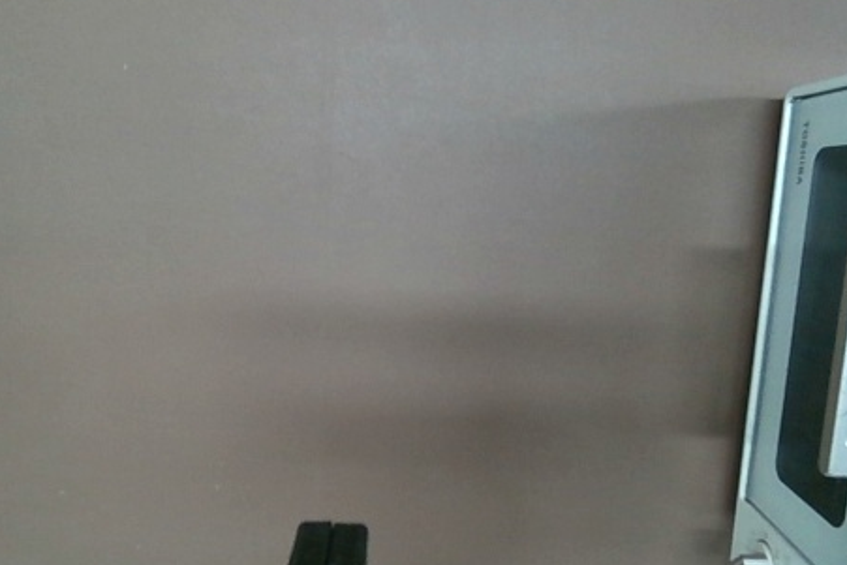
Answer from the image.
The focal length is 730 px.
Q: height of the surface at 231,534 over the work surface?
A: Its height is 0.000 metres.
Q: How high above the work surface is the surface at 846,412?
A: Its height is 0.187 metres.
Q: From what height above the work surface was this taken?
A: It's 0.559 metres up.
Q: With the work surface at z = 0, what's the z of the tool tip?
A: I'd estimate 0.416 metres.
